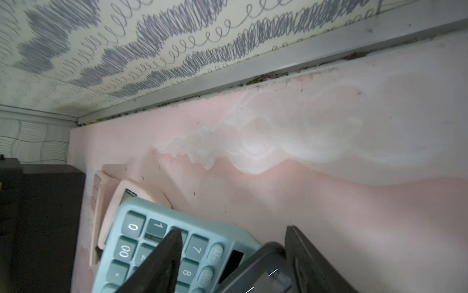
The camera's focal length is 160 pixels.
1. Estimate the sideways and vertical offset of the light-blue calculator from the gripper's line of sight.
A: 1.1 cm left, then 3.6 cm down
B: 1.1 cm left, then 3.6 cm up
A: 1.1 cm left, then 3.6 cm down
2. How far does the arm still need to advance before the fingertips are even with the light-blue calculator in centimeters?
1.8 cm.
